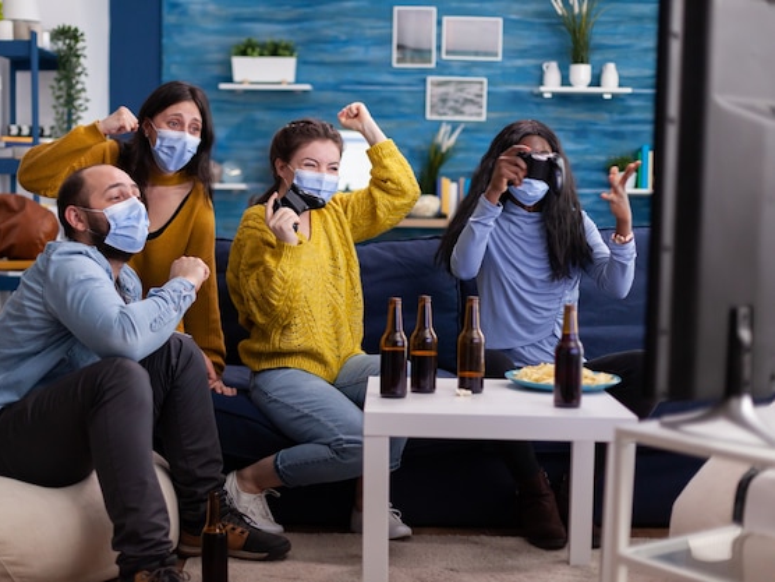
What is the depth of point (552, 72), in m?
6.37
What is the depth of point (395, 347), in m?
2.40
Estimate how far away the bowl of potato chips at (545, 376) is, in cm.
246.5
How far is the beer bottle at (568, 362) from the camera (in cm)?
230.3
